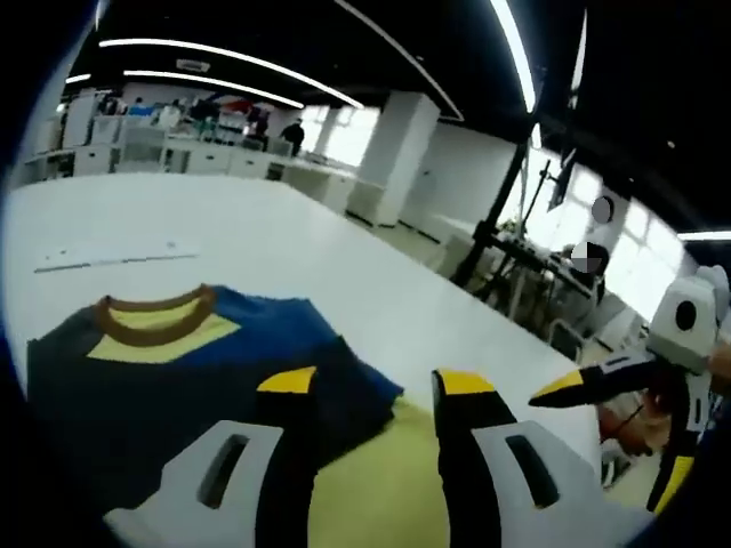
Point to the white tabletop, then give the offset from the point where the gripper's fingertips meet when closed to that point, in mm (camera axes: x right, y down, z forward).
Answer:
(286, 251), offset (-141, -77, 245)

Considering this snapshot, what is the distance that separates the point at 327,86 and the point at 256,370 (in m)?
5.856

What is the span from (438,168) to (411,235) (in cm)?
157.0

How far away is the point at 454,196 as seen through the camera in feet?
14.726

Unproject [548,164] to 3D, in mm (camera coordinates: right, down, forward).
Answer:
(1155, -689, 1207)

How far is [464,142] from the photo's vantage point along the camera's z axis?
425.4 centimetres

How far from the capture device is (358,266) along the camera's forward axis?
1.372 ft

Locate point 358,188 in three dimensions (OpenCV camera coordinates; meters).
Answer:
(-0.312, -1.387, 4.095)

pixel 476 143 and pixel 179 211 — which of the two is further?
pixel 476 143

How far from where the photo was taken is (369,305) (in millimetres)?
317

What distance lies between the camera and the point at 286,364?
0.174 metres

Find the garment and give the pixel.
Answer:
(171, 367)

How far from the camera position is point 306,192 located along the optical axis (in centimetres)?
291.7

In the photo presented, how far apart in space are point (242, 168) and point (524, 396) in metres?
2.375

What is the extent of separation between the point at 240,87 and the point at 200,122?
1.456m

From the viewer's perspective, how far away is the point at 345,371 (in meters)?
0.183

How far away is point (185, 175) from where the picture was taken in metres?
0.567

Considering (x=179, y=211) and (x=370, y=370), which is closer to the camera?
(x=370, y=370)

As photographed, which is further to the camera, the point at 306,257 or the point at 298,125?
the point at 298,125
